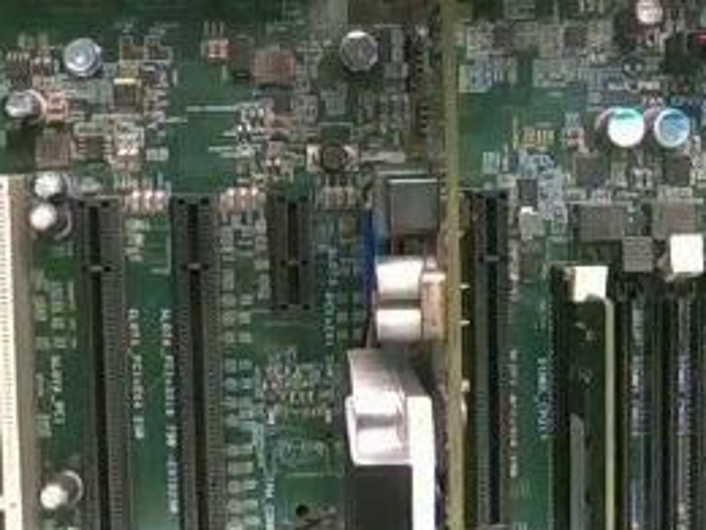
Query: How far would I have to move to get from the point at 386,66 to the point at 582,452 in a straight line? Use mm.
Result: 91 mm
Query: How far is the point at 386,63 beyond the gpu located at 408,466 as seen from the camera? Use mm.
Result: 94 mm
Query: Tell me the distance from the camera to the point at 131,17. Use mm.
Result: 223 mm
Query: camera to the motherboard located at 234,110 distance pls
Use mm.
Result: 226 mm
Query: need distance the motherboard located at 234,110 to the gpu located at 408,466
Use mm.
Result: 114 mm
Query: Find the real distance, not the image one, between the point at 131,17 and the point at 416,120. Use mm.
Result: 64 mm
